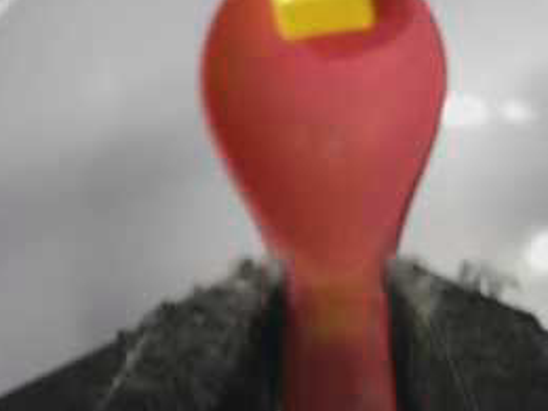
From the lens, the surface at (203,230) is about 27 cm away.
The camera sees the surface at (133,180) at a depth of 26 cm.
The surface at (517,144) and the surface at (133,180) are 7 cm apart.
